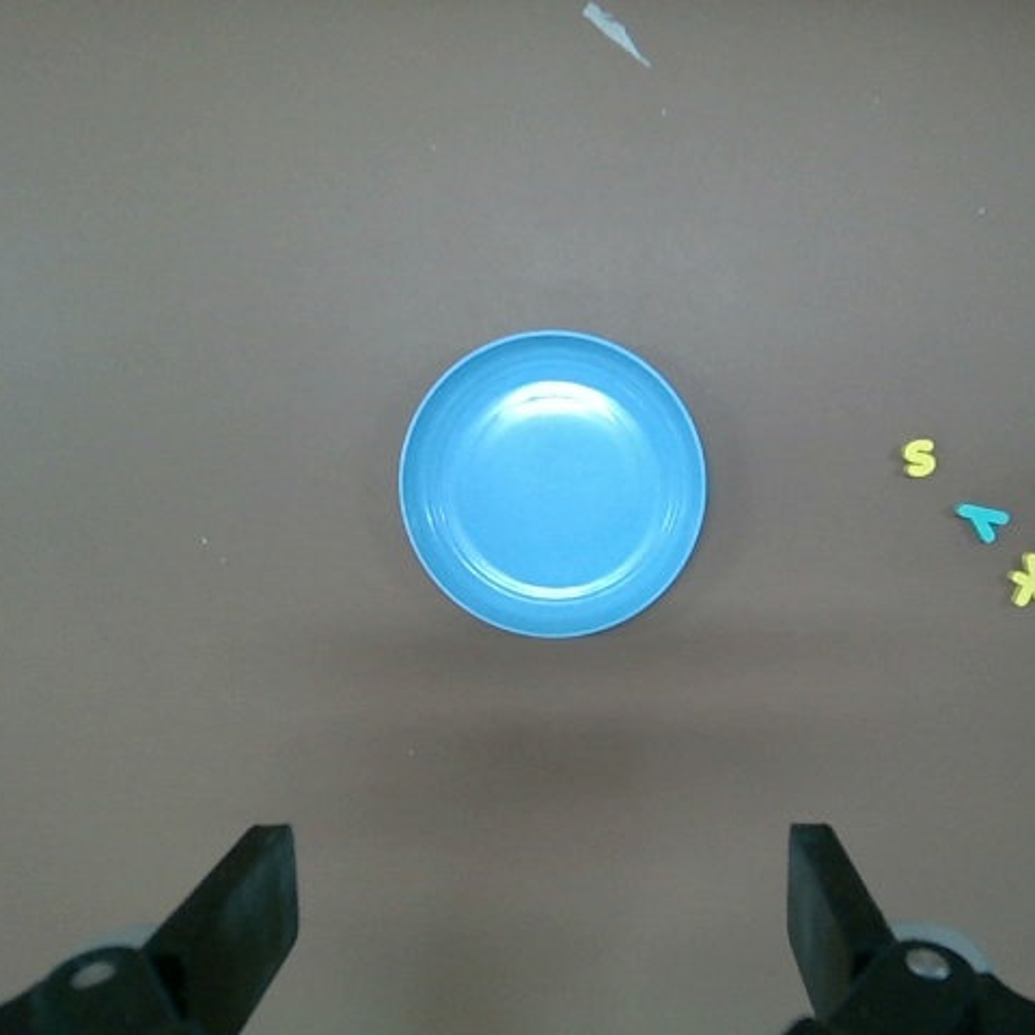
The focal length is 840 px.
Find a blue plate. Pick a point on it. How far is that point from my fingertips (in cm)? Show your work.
Where the fingertips would meet: pixel (545, 842), depth ≈ 16.4 cm
Blue plate: pixel (550, 464), depth ≈ 55.5 cm
Forward = object depth − fingertip depth = 55.5 − 16.4 = 39.1 cm
Right of the fingertips ≈ -2.1 cm
Down from the fingertips ≈ -10.3 cm
Distance = √(forward² + right² + down²) = √(39.1² + (-2.1)² + (-10.3)²) = 40.5 cm
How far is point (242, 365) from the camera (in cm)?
55.6
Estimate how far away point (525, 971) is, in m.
0.601
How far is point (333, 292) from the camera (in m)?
0.550
